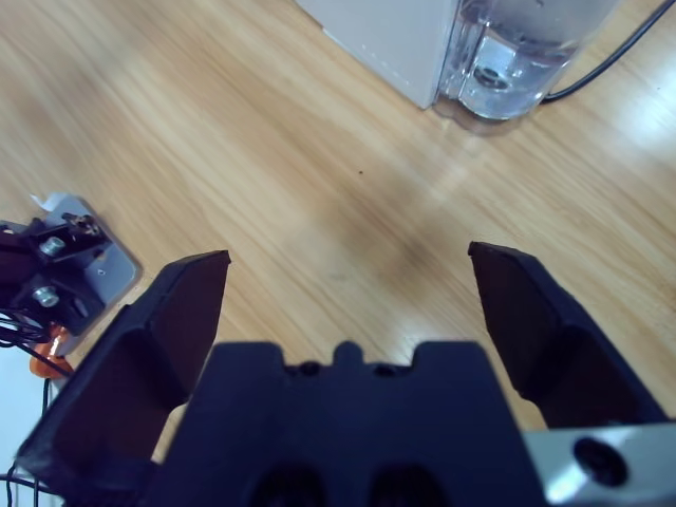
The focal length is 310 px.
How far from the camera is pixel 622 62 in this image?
0.835ft

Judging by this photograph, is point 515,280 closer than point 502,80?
Yes

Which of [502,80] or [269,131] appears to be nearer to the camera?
[502,80]

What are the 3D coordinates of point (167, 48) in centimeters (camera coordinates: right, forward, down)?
(-17.7, 30.4, -21.7)

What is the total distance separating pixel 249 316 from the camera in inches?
10.41

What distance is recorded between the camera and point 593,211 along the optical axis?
244mm

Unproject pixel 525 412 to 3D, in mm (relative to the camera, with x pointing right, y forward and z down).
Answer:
(127, 223, 103)

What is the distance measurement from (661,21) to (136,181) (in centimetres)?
49.5

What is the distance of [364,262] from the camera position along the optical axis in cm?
25.9

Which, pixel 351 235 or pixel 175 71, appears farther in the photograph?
pixel 175 71

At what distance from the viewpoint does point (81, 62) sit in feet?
1.031

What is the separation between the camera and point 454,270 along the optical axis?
0.251 metres

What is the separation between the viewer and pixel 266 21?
29.5 cm

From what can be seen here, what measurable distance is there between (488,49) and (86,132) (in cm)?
36.1

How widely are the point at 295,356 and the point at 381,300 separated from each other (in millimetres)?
84

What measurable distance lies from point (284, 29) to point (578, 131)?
0.901 ft

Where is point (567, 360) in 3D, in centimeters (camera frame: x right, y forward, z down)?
(5.3, 7.5, 2.2)

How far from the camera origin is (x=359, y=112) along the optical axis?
27.5 cm

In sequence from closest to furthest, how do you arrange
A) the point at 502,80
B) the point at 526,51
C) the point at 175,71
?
the point at 526,51 → the point at 502,80 → the point at 175,71

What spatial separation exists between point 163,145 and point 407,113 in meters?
0.225

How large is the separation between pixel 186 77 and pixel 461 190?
0.277 metres

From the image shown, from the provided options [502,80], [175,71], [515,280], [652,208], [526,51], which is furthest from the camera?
[175,71]

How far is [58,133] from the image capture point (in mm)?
307
